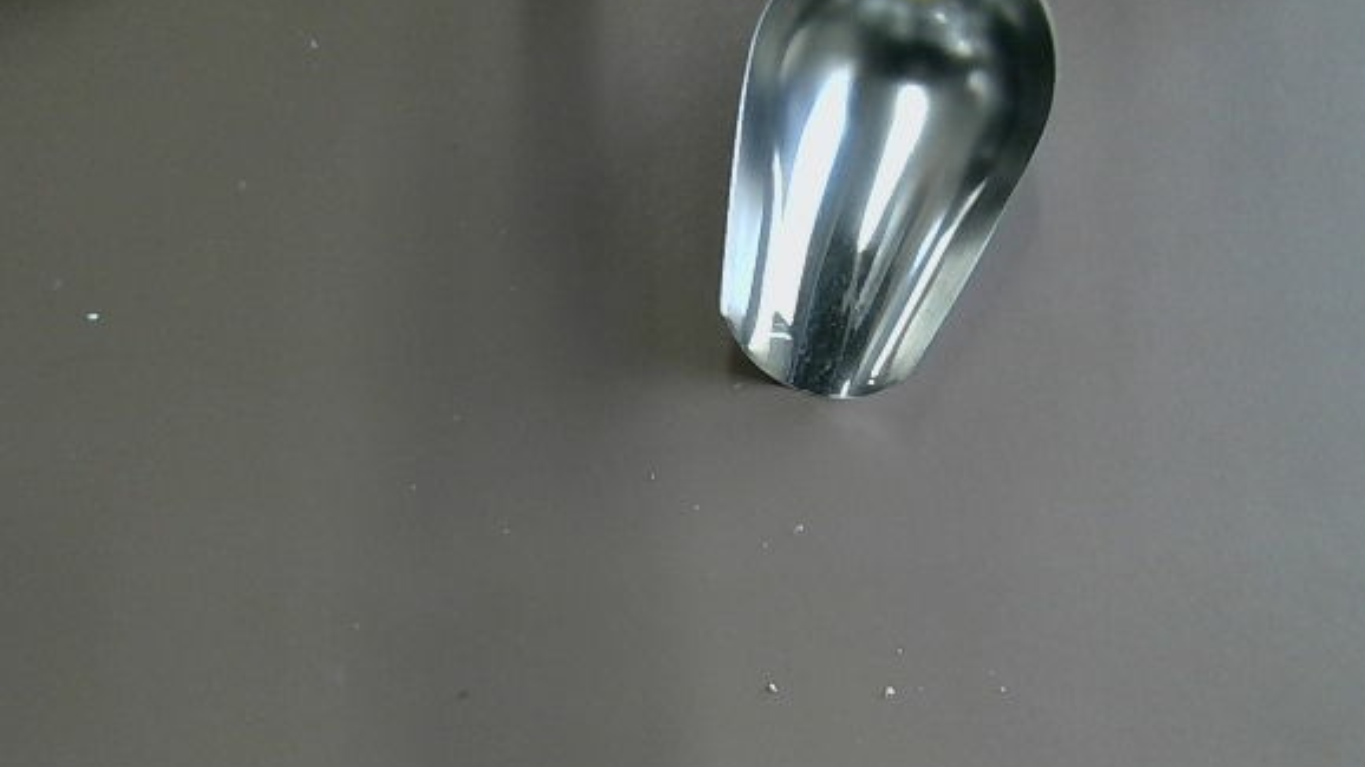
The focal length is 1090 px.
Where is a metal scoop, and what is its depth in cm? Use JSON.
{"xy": [900, 86], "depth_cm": 34.6}
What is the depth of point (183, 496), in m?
0.377
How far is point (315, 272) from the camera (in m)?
0.379
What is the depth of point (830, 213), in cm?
34.8
